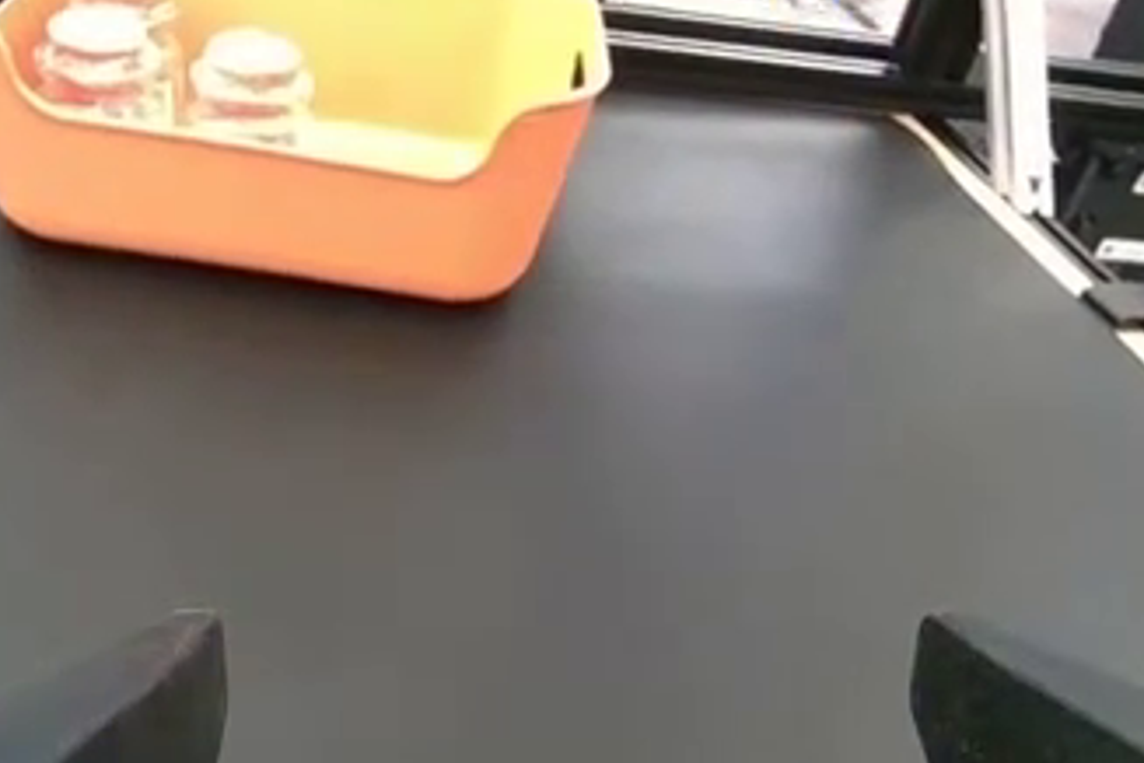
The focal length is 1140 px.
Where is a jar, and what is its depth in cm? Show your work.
Position in the image: (250, 75)
Edge pixels: (189, 78), (311, 92)
Size in the image = √((311 − 189)² + (92 − 78)²) = 123 px
Physical size ≈ 4.0 cm
Depth = focal length × physical size / size in the image = 1140 × 4.0 / 123 = 37.1 cm
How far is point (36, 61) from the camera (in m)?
0.367
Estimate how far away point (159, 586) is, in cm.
26.9
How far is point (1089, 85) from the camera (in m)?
0.634
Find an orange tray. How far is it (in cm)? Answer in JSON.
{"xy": [449, 33], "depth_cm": 44.5}
